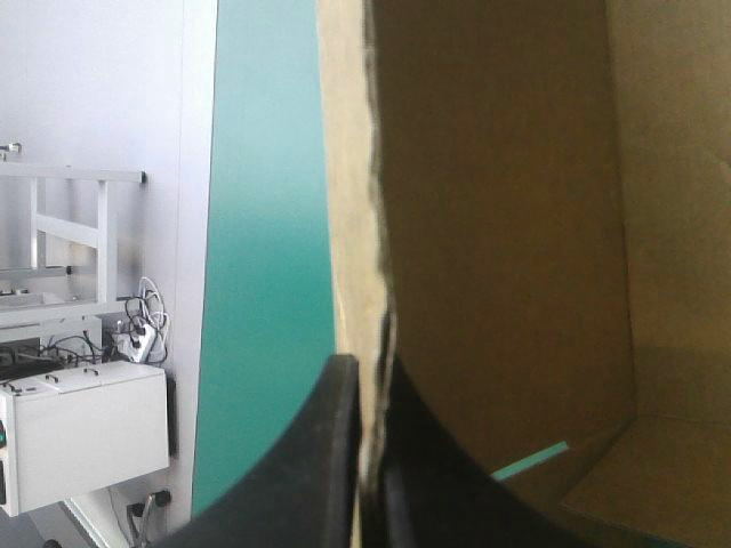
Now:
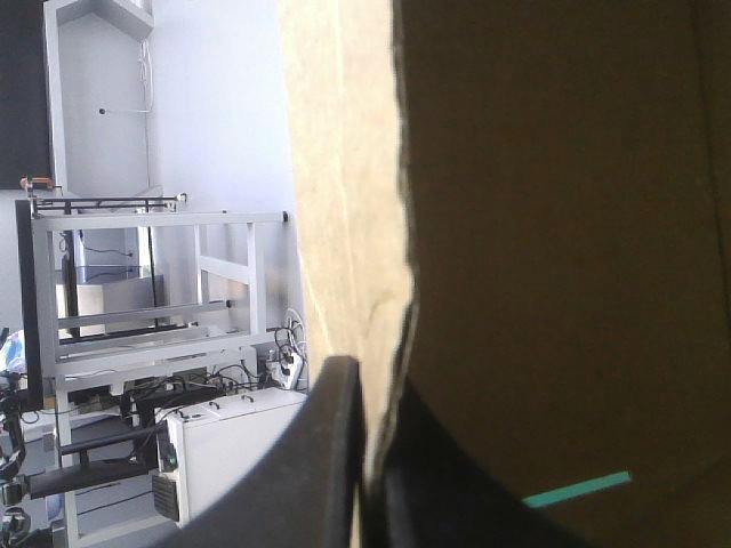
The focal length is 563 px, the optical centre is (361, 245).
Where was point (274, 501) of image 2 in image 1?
on the gripper
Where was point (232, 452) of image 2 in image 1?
[71, 428]
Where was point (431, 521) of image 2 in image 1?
on the gripper
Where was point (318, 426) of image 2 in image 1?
on the gripper
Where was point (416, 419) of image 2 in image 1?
on the gripper
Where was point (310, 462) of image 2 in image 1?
on the gripper
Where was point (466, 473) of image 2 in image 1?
on the gripper
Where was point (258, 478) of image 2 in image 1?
on the gripper
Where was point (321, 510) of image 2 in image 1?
on the gripper
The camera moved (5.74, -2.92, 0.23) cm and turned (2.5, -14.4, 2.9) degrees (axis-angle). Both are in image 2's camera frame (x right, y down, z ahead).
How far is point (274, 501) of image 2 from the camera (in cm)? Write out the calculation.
In image 1: it moves with the camera, so can't triangulate
Depth ≈ 6.8 cm
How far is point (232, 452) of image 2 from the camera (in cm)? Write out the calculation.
In image 1: (71, 428)
Lens distortion: small
Corrected for the turn = (71, 428) rotated by (-2.5, 14.4, -2.9) degrees = (239, 448)
Parallax in x = 239 − 232 = 7 px, too small to triangulate
Depth ≈ 366.9 cm
